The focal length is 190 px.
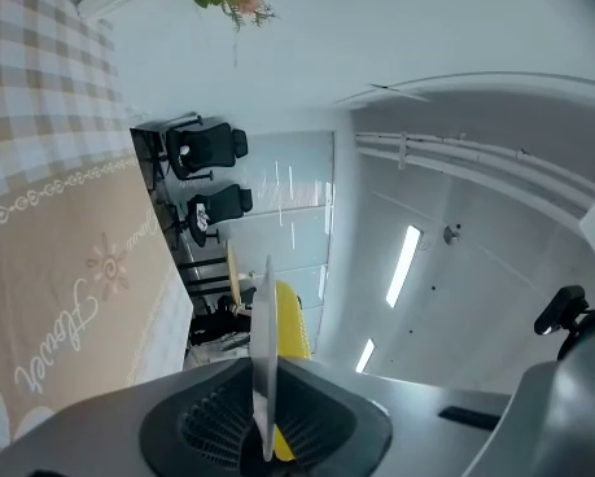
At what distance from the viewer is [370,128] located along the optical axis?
2729 millimetres

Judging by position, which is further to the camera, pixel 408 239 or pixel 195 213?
pixel 408 239

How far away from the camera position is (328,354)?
482.4cm

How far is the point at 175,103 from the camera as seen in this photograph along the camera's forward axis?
1099 millimetres

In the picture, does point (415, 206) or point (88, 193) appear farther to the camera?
point (415, 206)

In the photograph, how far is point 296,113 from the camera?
2.388m

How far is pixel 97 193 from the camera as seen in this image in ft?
0.747

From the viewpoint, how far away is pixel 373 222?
3491mm

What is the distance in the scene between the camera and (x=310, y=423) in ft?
0.206

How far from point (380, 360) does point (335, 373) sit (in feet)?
17.282

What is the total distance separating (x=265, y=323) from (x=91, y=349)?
281 millimetres

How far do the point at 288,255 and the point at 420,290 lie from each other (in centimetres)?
239.0

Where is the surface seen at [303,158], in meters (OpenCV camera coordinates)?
(0.112, -1.118, 2.717)

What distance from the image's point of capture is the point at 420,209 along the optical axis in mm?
2589

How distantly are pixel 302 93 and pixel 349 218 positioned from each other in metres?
2.187

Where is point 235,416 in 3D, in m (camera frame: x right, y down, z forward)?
(-0.026, 0.085, 0.067)

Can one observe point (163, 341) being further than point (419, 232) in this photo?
No
